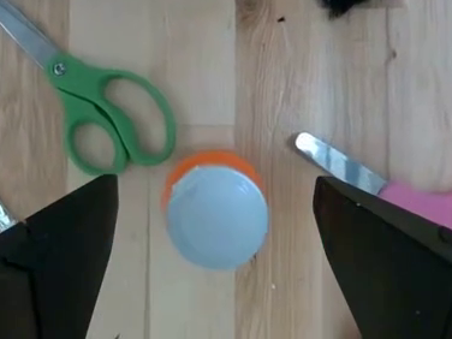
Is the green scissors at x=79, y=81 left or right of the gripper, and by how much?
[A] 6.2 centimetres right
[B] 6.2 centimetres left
[B] 6.2 centimetres left
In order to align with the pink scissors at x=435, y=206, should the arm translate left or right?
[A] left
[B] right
[B] right
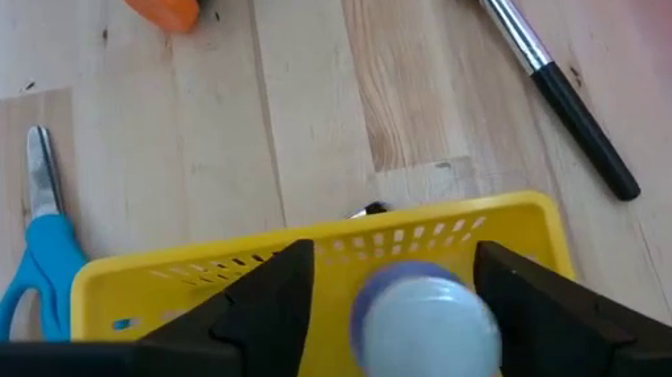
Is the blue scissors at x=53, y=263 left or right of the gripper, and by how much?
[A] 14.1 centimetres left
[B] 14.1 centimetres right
[A] 14.1 centimetres left
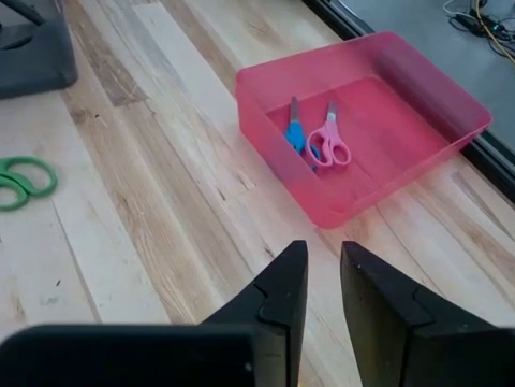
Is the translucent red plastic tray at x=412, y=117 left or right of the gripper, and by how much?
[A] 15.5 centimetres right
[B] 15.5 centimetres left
[A] 15.5 centimetres right
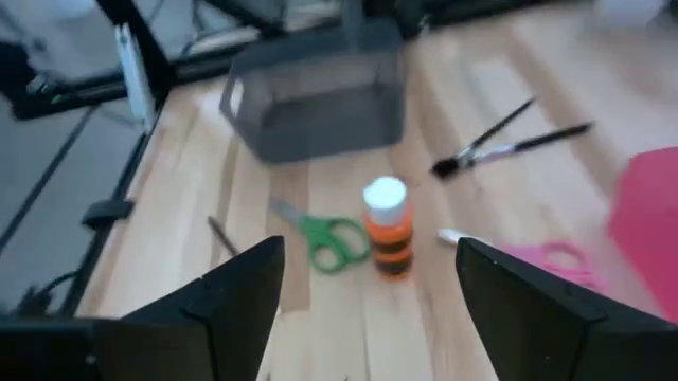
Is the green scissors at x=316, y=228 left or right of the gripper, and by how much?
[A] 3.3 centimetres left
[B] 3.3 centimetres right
[A] 3.3 centimetres left
